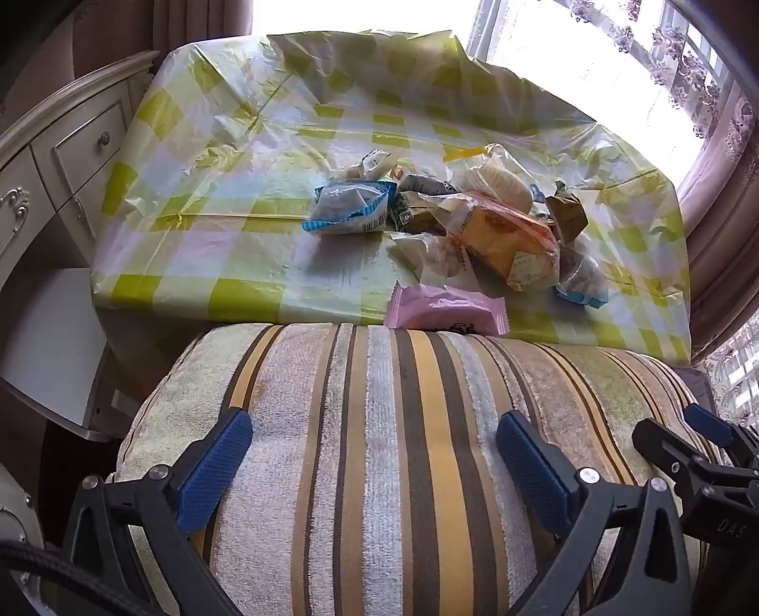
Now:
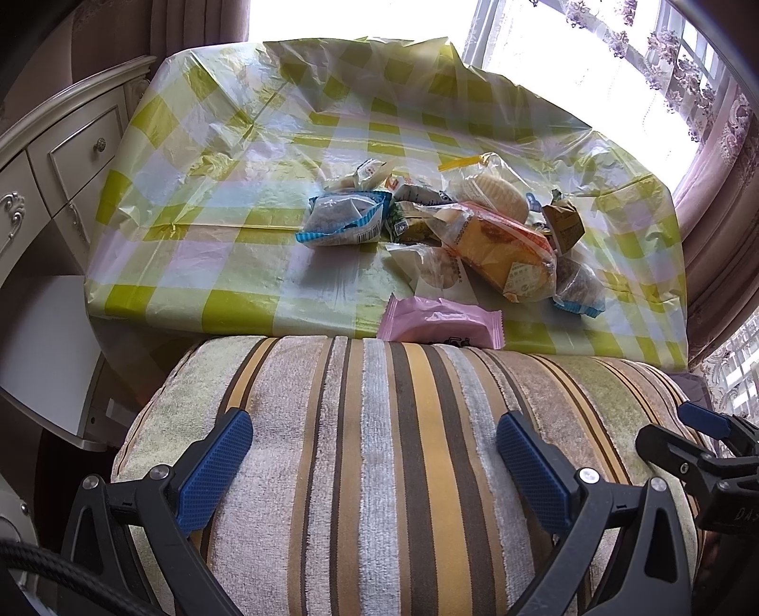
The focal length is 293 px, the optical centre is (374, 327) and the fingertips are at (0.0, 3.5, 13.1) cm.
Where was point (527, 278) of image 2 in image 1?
[530, 267]
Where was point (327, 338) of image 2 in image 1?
[332, 325]
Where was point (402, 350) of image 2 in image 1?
[407, 337]
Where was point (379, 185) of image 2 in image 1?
[384, 175]
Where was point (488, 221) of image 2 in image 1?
[492, 211]
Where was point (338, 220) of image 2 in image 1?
[343, 209]
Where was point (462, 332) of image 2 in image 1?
[467, 318]
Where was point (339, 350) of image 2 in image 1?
[345, 337]
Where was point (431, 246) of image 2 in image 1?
[436, 235]
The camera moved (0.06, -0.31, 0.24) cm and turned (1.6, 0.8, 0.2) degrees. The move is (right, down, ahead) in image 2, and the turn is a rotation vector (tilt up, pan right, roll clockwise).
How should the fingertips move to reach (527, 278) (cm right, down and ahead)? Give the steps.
In image 1: (530, 267)
Lens distortion: too large to triangulate
Depth by eye ≈ 20.5 cm
Right of the camera ≈ 12.0 cm
Down from the camera ≈ -3.8 cm
From the fingertips = (right, down, depth) - fingertips = (12.0, -3.8, 20.5) - (0.0, 3.5, 13.1) = (12.0, -7.3, 7.4) cm
Would closing now pinch that exact spot? no
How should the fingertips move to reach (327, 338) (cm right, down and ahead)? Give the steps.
In image 1: (332, 325)
Lens distortion: small
Without the rotation = (332, 325) rotated by (-1.6, -0.8, -0.2) degrees = (328, 333)
Shift in y = 333 - 338 = -5 px, too small to triangulate
Depth by eye ≈ 17.8 cm
Right of the camera = (x - centre x) · depth / focal length = (327 - 374) · 17.8 / 293 = -2.9 cm
Down from the camera = (y - centre y) · depth / focal length = (338 - 327) · 17.8 / 293 = 0.7 cm
From the fingertips = (right, down, depth) - fingertips = (-2.9, 0.7, 17.8) - (0.0, 3.5, 13.1) = (-2.9, -2.8, 4.7) cm
Would closing now pinch that exact spot? no
